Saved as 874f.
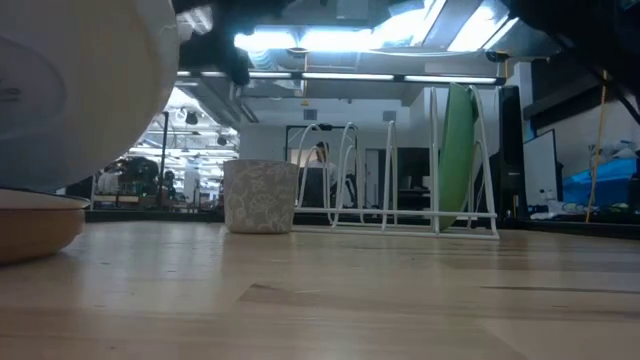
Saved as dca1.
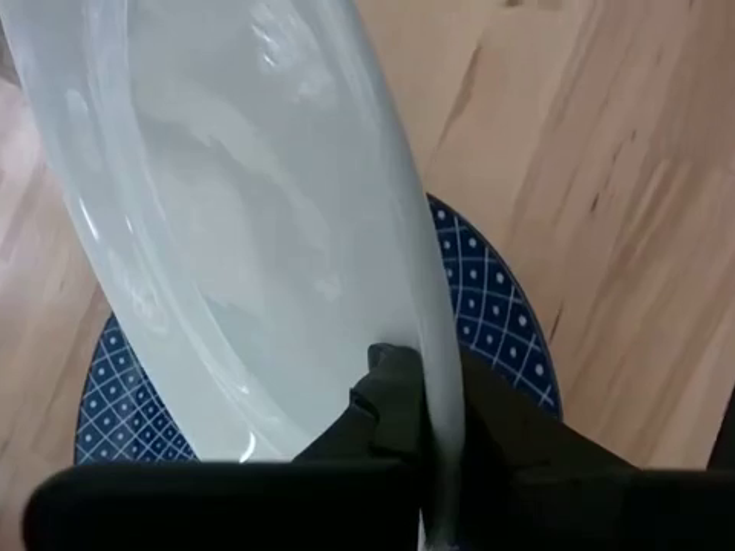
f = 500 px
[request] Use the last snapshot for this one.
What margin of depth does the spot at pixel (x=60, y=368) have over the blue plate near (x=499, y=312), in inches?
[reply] 4.5
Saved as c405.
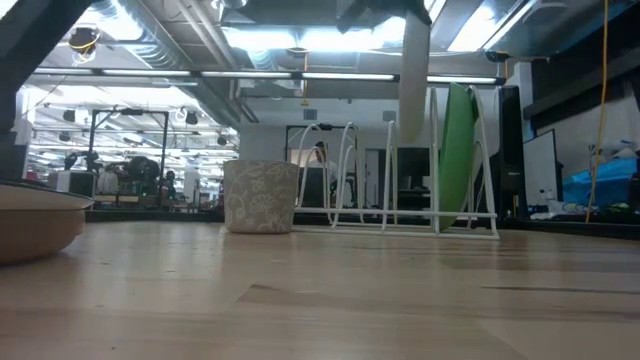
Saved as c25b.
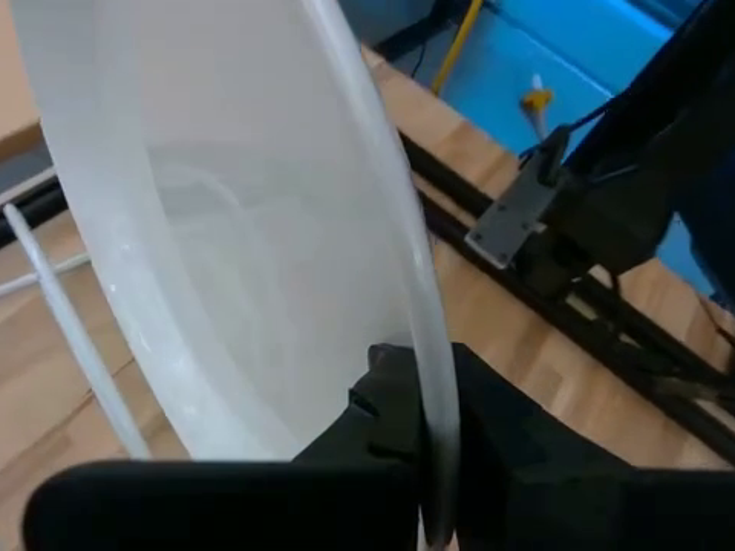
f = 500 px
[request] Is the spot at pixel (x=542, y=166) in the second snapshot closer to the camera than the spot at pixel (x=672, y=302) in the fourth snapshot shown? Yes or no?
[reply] yes
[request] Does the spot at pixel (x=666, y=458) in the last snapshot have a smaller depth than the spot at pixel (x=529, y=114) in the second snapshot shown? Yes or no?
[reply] no
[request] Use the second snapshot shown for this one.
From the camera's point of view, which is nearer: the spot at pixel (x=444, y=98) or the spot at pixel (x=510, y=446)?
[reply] spot at pixel (x=510, y=446)
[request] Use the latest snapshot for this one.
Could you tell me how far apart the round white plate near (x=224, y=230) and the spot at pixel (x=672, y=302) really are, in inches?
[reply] 22.4
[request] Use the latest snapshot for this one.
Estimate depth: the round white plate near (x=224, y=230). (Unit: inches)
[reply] 7.1
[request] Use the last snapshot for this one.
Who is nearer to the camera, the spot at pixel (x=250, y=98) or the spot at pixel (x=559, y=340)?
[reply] spot at pixel (x=250, y=98)
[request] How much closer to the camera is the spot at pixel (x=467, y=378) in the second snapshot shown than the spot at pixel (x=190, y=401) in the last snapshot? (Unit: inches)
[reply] 4.6
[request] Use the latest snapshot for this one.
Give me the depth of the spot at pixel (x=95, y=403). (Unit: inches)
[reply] 14.0
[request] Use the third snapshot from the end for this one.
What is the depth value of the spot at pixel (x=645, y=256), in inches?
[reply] 8.2
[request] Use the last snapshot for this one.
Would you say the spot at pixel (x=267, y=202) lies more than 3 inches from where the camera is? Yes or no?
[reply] yes
